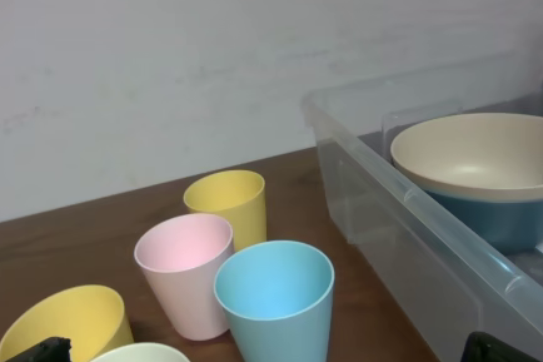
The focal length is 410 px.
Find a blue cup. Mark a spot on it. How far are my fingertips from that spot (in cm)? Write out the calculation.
Where the fingertips would meet: pixel (254, 356), depth ≈ 9.5 cm
Blue cup: pixel (273, 287), depth ≈ 29.9 cm
Forward = object depth - fingertip depth = 29.9 - 9.5 = 20.4 cm
Right of the fingertips ≈ 1.2 cm
Down from the fingertips ≈ 2.1 cm
Distance = √(forward² + right² + down²) = √(20.4² + 1.2² + 2.1²) = 20.5 cm
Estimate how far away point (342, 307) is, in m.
0.334
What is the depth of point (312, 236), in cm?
42.7
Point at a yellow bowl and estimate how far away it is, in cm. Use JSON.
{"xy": [81, 316], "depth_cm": 28.1}
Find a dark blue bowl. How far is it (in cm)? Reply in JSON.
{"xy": [514, 224], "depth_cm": 32.1}
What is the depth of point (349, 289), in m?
0.350
